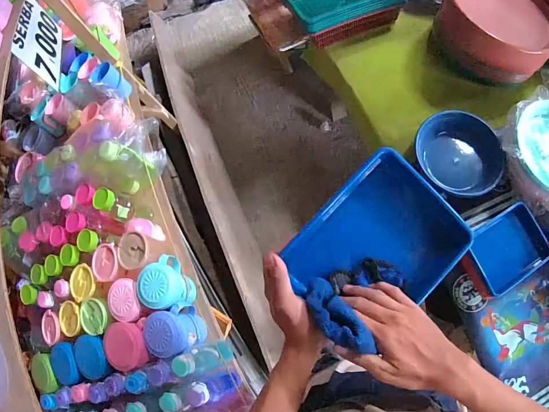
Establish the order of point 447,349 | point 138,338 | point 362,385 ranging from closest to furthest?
point 447,349 → point 362,385 → point 138,338

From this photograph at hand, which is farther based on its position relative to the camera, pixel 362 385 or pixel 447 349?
pixel 362 385

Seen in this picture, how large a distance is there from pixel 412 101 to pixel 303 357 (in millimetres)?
982

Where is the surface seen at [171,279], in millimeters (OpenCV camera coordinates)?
(-236, 158, 763)

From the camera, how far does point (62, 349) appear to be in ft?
2.47

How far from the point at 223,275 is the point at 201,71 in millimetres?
1301

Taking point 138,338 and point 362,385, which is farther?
point 138,338

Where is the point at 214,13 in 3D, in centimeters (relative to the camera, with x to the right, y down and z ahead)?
(-48.2, -141.2, 229.1)

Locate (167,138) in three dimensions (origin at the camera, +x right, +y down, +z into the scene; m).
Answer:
(-0.534, -0.339, 1.682)

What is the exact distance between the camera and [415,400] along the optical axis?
0.36 metres

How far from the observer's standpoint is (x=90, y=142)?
844 mm

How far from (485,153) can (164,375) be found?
3.364 ft

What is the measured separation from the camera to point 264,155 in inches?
68.78

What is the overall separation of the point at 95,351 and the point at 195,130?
115.6cm

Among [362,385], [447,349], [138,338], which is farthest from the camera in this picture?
[138,338]

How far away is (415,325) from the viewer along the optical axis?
0.35 meters

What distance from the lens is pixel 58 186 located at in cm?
84.9

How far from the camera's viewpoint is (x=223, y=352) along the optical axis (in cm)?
76.8

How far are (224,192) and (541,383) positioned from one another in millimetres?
1440

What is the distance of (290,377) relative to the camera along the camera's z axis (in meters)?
0.40

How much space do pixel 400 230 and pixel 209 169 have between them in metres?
1.23

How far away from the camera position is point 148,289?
73.2cm
